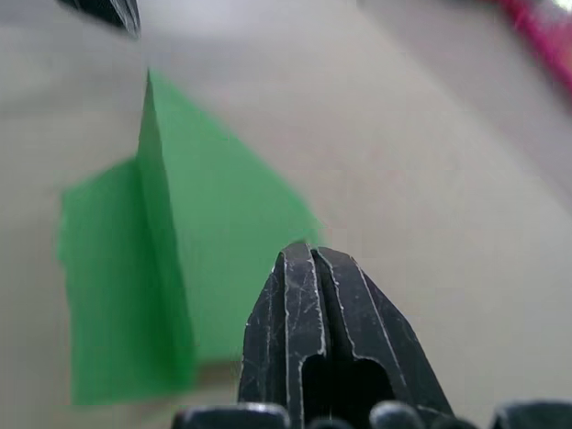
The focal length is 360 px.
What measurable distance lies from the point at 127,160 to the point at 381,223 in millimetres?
126

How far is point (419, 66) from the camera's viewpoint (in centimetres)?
28.2

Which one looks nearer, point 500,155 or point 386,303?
point 386,303

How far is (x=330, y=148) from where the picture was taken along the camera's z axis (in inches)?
7.89

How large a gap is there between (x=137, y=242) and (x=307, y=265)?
0.289 feet

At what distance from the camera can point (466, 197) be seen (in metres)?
0.202

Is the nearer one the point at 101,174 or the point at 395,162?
the point at 101,174

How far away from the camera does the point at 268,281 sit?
75 mm

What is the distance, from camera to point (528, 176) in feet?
0.743

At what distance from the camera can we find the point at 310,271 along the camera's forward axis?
75mm

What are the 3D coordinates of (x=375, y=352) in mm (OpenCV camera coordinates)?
(15, 23, 59)

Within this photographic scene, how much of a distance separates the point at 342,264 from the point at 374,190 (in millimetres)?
118

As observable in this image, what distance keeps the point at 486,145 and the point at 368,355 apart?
226 millimetres

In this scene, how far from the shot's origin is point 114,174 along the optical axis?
156mm

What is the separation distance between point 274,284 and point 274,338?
1.4 centimetres

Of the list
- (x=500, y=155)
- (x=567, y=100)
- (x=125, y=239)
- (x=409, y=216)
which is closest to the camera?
(x=125, y=239)

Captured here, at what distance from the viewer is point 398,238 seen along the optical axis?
0.173m

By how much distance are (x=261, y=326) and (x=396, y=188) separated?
14.7 cm

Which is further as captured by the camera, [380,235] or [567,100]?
[567,100]

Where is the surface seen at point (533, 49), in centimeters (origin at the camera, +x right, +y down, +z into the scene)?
(25.4, -16.9, 36.0)

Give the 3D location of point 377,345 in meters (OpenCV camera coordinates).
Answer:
(0.015, 0.022, 0.060)

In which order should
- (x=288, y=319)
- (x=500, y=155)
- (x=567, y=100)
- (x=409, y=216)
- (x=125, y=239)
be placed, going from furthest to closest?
(x=567, y=100) > (x=500, y=155) > (x=409, y=216) > (x=125, y=239) > (x=288, y=319)

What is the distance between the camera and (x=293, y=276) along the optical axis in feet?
0.238
